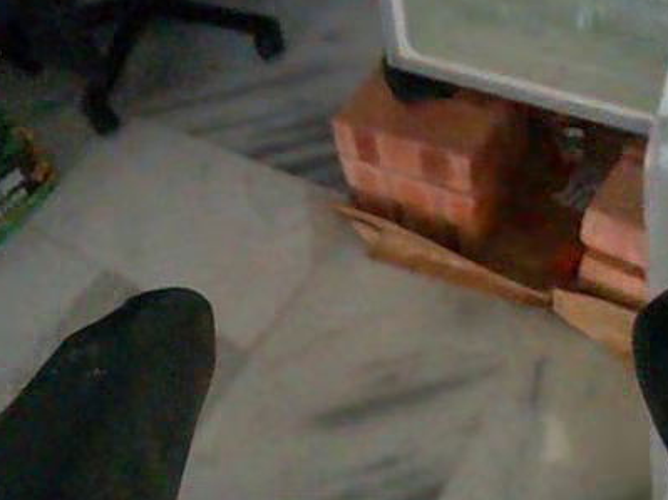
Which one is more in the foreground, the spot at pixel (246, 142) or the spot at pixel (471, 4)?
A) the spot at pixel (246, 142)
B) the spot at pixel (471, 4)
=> B
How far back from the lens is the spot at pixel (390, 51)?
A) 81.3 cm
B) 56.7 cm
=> A
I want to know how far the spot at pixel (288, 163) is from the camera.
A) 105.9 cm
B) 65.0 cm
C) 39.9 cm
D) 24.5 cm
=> A
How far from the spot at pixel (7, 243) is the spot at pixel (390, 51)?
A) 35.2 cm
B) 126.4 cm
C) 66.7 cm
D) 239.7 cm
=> C
